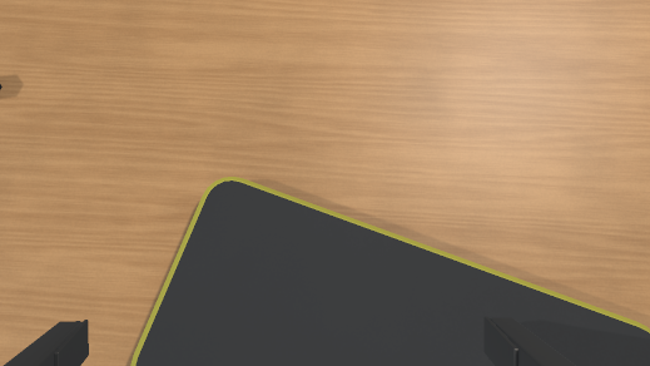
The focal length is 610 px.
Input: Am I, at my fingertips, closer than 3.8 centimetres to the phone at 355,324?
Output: no
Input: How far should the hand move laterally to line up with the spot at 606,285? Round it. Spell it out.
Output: right eleven centimetres
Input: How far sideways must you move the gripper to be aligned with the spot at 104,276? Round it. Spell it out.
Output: left six centimetres
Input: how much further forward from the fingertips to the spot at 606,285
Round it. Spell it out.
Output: seven centimetres
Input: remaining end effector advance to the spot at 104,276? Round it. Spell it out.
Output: seven centimetres
